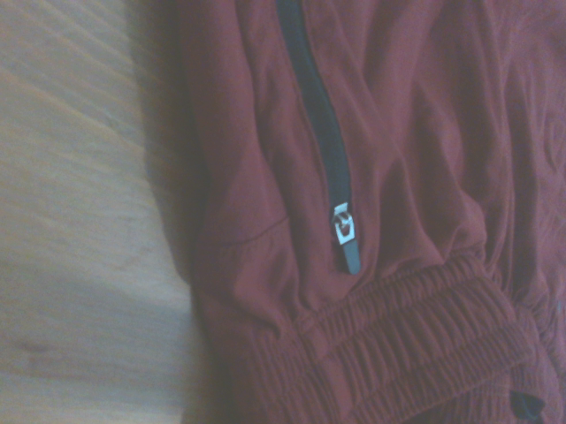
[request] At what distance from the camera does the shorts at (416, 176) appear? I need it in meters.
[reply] 0.195 meters or so.
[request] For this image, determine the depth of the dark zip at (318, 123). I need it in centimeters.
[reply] 14.5 centimeters.
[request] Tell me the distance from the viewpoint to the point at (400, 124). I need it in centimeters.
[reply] The point at (400, 124) sits about 19.5 centimeters away.
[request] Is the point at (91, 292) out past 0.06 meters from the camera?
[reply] yep
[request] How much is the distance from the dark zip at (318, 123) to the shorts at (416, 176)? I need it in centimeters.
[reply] My estimate is 6.5 centimeters.
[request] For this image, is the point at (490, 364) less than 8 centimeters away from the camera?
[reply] nope
